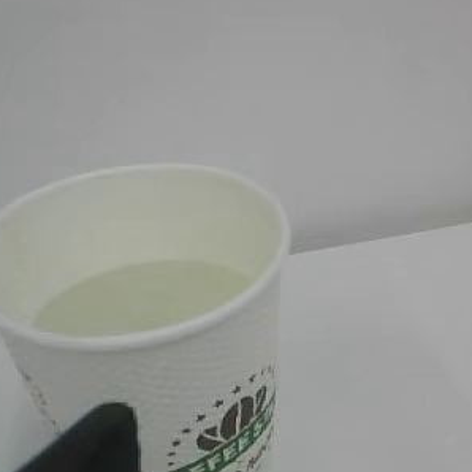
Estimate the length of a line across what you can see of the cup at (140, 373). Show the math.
Physical size ≈ 7.3 cm
Edge pixels: (47, 429), (279, 292)
Apparent size = √((279 - 47)² + (429 - 292)²) = 269 px
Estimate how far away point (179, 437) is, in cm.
20.9
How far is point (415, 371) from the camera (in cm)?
33.5
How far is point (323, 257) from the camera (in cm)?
41.2
